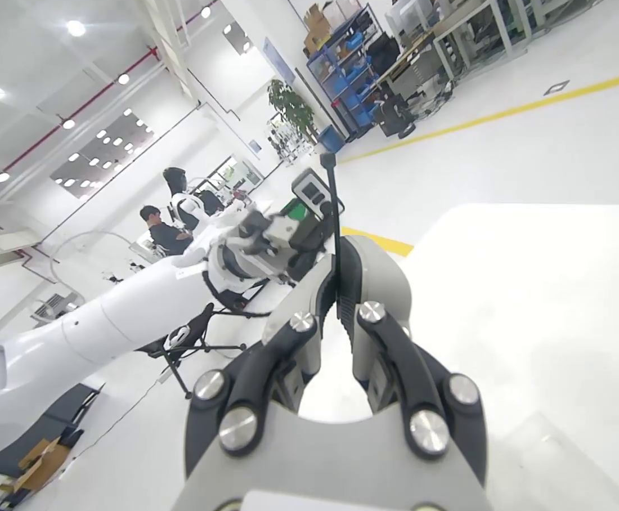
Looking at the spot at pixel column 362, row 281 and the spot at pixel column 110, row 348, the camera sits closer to the spot at pixel column 362, row 281.
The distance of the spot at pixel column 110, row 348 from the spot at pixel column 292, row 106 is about 17.7 feet.
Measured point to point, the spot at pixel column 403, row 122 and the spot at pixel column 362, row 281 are 12.8 feet apart.
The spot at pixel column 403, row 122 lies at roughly 10.8 feet from the camera.
